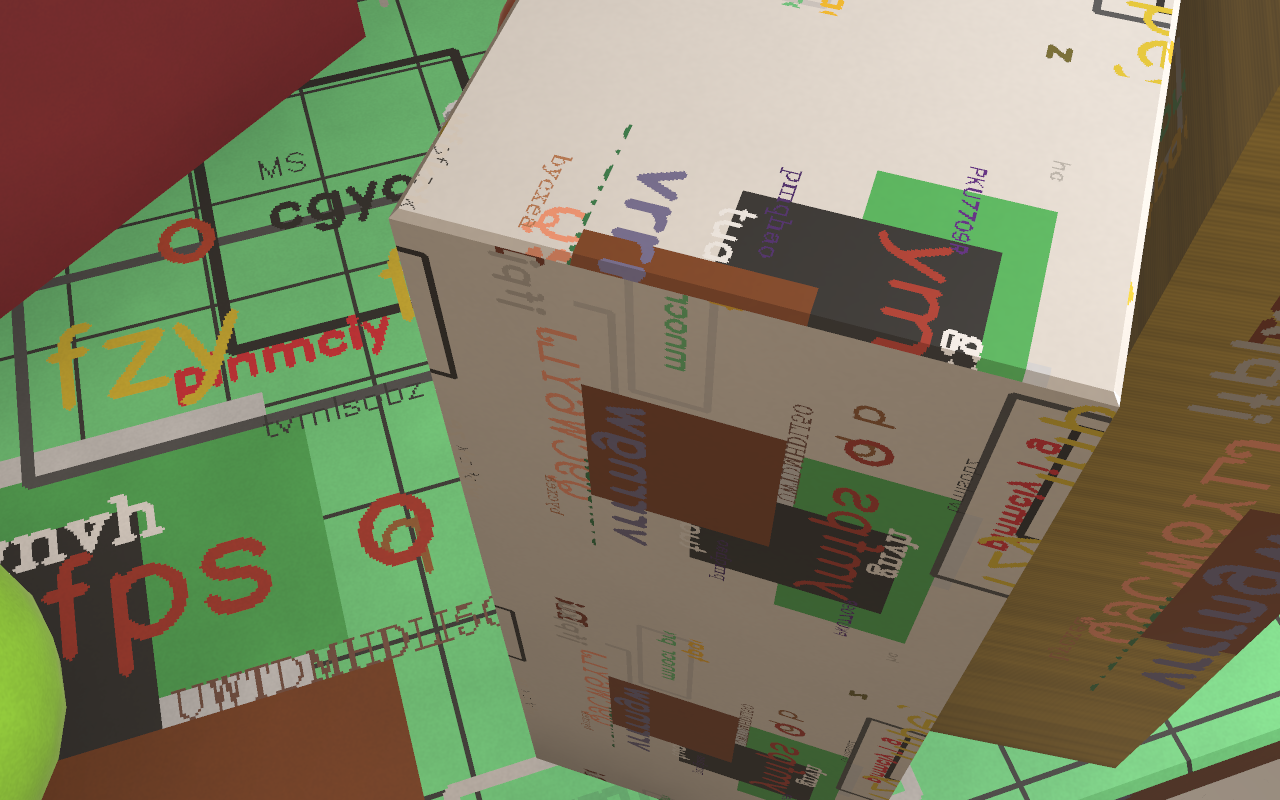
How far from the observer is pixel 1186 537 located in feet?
0.57

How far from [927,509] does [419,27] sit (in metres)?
0.30

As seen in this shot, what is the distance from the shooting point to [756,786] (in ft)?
0.72

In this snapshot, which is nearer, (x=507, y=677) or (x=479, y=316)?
(x=479, y=316)

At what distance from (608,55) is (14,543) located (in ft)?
0.73

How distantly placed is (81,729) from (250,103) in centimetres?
17.8

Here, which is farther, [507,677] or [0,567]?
[507,677]

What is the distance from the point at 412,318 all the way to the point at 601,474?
0.609ft

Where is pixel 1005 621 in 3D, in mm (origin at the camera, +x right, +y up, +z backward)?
(61, -37, -207)

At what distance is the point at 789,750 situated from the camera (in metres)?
0.20

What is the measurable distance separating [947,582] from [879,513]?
0.047 feet

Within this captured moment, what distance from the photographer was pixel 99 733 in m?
0.26

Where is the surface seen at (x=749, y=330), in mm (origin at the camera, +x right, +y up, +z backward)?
(10, 6, -110)

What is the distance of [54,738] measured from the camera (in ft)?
0.75

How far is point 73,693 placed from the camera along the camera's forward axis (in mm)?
264

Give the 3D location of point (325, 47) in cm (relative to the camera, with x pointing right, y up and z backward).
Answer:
(-9.2, 10.4, -36.3)

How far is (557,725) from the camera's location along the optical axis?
23.0 centimetres

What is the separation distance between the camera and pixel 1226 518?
0.548 feet

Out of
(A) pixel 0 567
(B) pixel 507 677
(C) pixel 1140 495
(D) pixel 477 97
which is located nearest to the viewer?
(D) pixel 477 97

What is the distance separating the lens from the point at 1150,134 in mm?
118

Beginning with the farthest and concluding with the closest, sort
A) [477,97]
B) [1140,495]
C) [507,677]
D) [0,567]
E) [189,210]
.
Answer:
[189,210] → [507,677] → [0,567] → [1140,495] → [477,97]

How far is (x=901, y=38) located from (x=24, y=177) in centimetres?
25.1
